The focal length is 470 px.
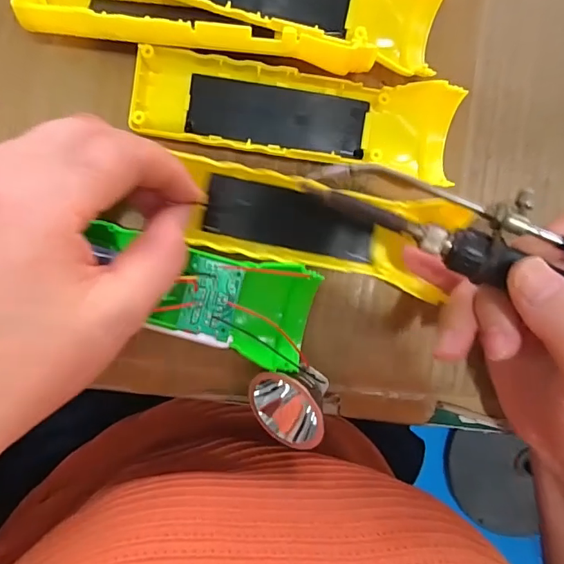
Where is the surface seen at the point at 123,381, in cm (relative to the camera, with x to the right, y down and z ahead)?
(-8.4, 5.3, 25.2)

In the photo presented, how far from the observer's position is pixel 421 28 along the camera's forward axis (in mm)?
248

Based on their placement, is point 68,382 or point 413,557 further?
point 413,557

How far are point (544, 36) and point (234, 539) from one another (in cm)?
31.3

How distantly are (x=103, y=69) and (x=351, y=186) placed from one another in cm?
14.4

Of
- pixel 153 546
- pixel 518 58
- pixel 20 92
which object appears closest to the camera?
pixel 153 546

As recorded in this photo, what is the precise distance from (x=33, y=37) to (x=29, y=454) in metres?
0.29

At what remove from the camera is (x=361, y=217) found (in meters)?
0.20

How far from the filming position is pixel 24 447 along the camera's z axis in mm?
358

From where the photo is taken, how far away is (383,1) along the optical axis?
235mm

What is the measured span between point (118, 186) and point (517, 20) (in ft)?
0.81

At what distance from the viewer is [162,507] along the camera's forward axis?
210 millimetres

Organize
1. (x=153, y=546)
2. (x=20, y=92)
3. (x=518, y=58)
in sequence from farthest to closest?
(x=518, y=58) > (x=20, y=92) > (x=153, y=546)

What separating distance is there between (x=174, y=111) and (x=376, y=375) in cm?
17.9

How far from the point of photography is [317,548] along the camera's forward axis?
207mm

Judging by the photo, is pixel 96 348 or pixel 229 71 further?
pixel 229 71

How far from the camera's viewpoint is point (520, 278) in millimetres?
176

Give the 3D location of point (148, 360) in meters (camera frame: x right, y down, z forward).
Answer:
(-0.072, 0.042, 0.253)

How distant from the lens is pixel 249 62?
0.747 feet

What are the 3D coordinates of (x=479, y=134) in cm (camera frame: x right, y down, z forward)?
(11.2, -8.4, 26.3)

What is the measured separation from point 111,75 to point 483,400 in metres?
0.28

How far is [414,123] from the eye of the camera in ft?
0.80

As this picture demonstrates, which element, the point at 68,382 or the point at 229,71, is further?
the point at 229,71
